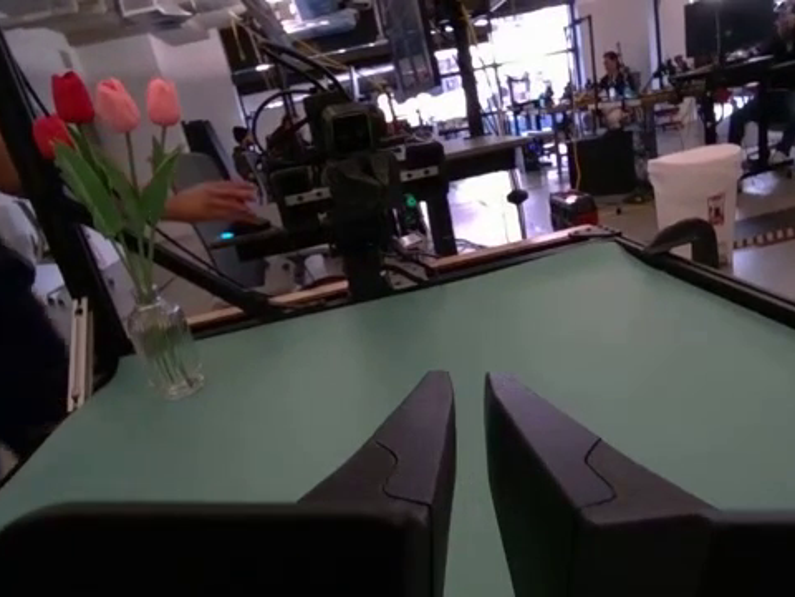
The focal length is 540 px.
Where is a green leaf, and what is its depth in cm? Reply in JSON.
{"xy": [81, 179], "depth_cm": 53.6}
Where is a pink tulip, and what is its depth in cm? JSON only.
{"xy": [115, 106], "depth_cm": 48.8}
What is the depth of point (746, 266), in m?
2.883
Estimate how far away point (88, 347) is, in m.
0.684
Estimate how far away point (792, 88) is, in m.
4.295
